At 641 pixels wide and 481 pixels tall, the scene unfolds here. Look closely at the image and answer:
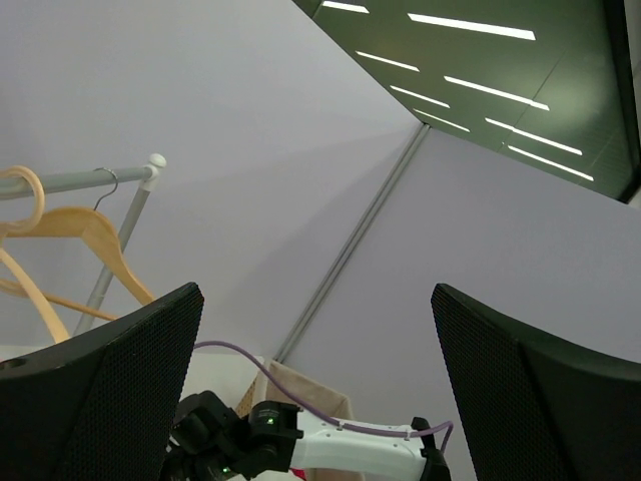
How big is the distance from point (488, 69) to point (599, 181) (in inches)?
55.99

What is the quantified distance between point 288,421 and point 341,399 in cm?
54.9

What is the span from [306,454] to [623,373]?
507 mm

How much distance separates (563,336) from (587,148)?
109.80 inches

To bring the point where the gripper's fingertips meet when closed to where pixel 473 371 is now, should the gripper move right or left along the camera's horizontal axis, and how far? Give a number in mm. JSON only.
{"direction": "right", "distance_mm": 45}

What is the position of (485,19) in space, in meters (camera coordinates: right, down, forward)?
(1.051, -1.447, 2.489)

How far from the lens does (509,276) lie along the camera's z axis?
3.188 ft

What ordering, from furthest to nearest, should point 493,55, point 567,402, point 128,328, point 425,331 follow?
point 493,55 > point 425,331 > point 128,328 > point 567,402

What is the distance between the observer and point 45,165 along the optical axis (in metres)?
0.707

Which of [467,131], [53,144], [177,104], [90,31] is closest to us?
[90,31]

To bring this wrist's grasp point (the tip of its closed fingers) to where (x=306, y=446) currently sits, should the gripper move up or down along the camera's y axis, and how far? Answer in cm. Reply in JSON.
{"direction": "down", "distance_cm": 24.1}

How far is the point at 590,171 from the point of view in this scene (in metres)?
3.224

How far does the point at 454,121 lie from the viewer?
3.742m

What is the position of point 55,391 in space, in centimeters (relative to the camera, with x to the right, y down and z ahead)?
(-4.6, 2.5, 6.7)

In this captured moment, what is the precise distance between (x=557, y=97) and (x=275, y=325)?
8.594 feet

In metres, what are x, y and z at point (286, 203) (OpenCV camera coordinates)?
(-0.096, -0.110, 1.073)

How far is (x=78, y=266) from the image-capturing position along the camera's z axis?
83.4 centimetres

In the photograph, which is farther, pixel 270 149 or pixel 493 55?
pixel 493 55

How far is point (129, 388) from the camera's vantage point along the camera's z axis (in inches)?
3.64

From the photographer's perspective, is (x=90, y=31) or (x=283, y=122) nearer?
(x=90, y=31)

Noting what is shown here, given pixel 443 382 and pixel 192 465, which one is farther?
pixel 443 382

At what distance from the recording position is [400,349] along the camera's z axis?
1.111 m

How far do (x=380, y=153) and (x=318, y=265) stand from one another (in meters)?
0.400

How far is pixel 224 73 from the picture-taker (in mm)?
803

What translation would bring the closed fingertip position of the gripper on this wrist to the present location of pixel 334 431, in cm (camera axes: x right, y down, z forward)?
(1.8, 23.2, 37.2)

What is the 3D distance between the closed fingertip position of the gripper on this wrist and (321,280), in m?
1.176

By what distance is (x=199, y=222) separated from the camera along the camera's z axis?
949 millimetres
